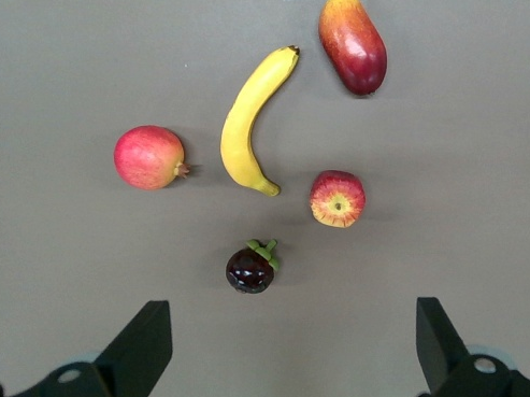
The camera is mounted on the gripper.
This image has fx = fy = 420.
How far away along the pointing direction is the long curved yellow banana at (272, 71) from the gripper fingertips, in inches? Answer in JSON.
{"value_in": 13.1}

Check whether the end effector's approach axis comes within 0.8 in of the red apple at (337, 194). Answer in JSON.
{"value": false}

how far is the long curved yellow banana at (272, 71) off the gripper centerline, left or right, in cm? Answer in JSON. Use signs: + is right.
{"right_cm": -4.9}

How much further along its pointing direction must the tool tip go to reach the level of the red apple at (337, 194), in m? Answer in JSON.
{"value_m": 0.326}

